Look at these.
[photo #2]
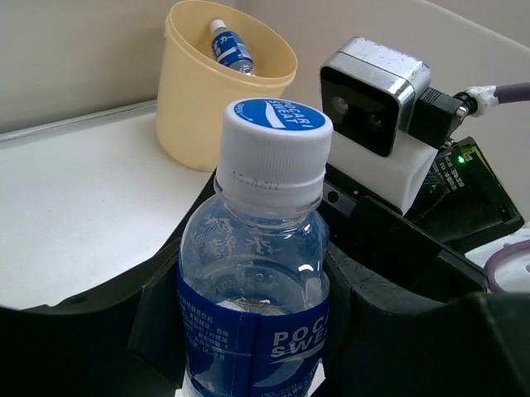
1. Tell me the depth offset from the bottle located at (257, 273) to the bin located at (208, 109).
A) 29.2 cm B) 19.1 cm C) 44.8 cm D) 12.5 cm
C
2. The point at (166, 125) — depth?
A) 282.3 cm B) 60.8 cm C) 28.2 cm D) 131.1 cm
B
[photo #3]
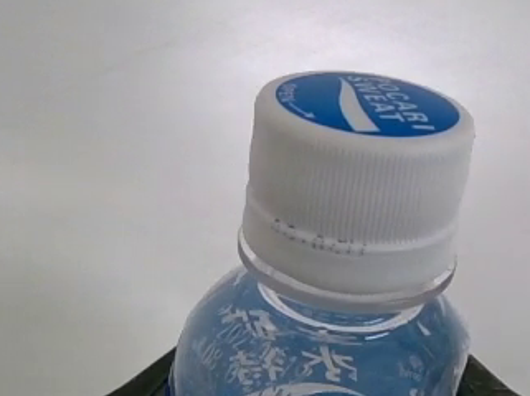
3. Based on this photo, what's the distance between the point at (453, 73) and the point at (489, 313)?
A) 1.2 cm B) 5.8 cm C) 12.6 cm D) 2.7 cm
C
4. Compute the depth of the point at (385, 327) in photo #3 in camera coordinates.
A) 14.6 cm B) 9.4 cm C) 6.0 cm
B
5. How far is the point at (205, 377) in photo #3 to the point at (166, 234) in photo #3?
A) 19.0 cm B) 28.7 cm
A
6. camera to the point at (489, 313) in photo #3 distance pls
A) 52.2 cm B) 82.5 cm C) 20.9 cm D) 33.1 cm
D
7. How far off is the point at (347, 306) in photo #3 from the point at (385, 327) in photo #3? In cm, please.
1.0 cm
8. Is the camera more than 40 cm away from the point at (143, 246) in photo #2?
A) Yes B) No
A
